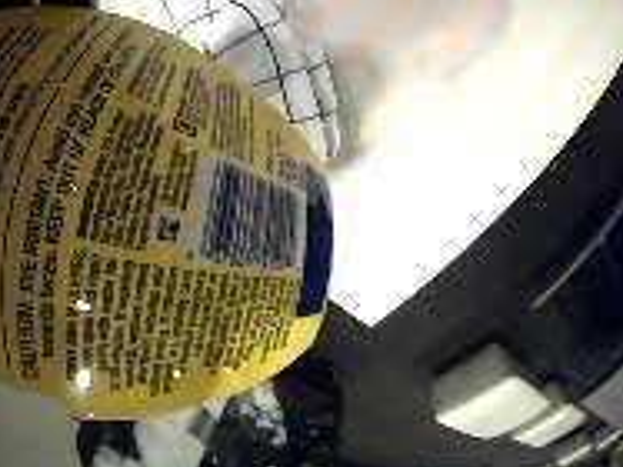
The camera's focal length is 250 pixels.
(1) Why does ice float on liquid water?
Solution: Ice floats because it is less dense than liquid water.
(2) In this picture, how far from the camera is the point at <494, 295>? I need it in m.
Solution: roughly 1.004 m
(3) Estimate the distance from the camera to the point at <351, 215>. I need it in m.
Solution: roughly 0.322 m
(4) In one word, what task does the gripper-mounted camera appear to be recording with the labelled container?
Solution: Handling
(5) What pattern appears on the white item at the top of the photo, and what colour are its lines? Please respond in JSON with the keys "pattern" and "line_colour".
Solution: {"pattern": "grid", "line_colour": "black"}
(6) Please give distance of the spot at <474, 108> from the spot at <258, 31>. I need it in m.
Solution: roughly 0.254 m
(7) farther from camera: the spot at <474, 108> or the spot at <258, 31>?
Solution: the spot at <474, 108>
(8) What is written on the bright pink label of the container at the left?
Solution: The label is yellow, not pink.
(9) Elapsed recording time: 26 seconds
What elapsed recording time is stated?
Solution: 26 seconds
